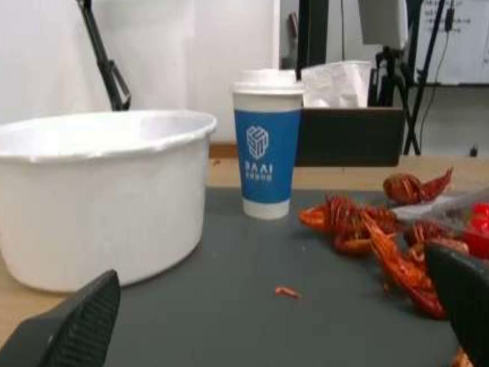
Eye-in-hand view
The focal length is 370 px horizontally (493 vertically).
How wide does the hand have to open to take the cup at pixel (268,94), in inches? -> It measures about 2.6 inches.
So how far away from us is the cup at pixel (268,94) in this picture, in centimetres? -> Roughly 38.1 centimetres.
